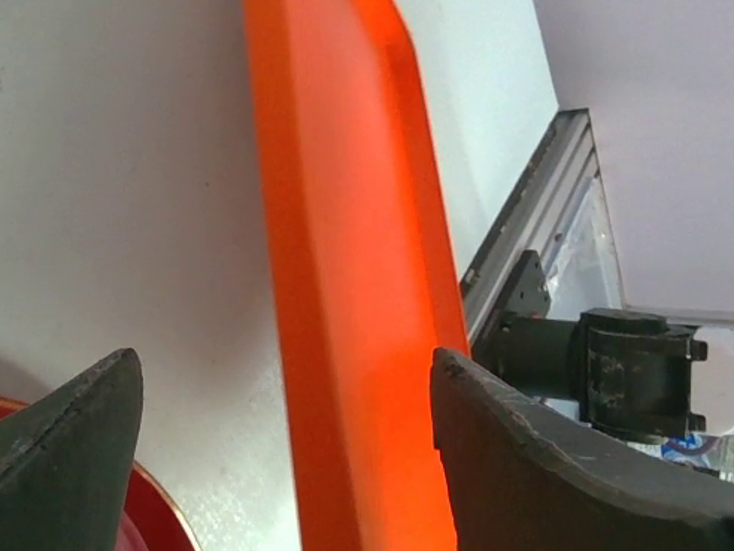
Between point (x=716, y=67) and point (x=75, y=114), the one more in the foreground is point (x=75, y=114).
Point (x=263, y=512) has a depth from the camera of 32.8 centimeters.
Relative to the camera, point (x=555, y=2) sits at a depth of 65.0 centimeters.
Point (x=275, y=441) has a depth from the camera of 33.4 centimeters.
From the lens, point (x=29, y=33) is about 22.0 centimeters away.
Judging by eye, point (x=117, y=217) is 25.2 centimeters from the camera.
Measured in 3D, the distance from point (x=117, y=217) to point (x=29, y=33) is 7.5 centimeters.
